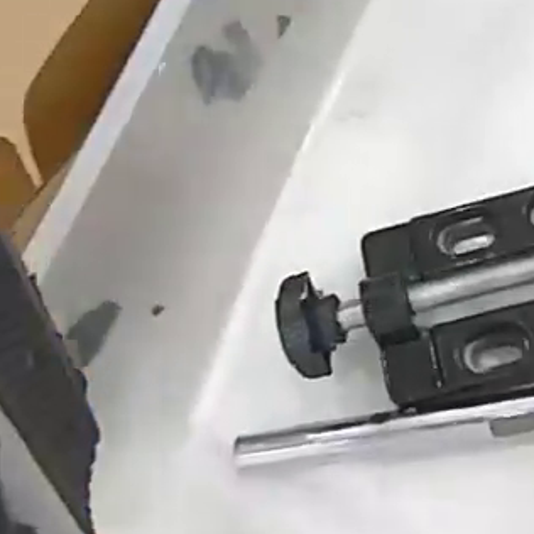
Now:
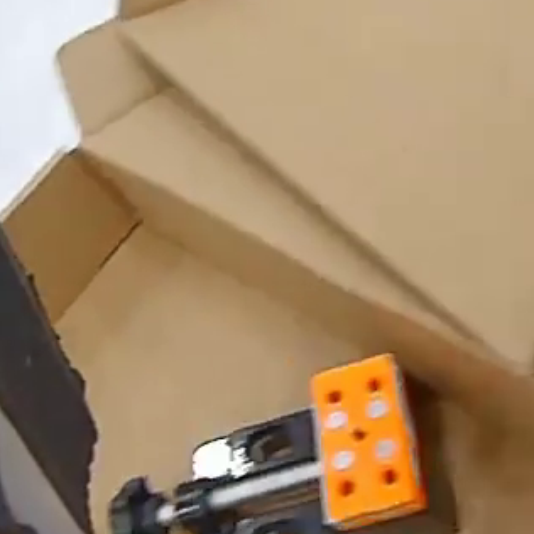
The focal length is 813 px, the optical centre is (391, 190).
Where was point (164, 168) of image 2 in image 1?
out of view
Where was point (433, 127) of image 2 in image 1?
out of view
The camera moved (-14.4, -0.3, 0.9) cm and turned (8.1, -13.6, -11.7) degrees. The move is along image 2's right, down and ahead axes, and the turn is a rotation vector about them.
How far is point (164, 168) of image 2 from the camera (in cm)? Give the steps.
Same point in image 1: out of view, so can't triangulate
Depth by eye ~ 37.3 cm
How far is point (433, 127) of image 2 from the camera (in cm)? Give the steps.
Same point in image 1: out of view, so can't triangulate
Depth by eye ~ 35.2 cm
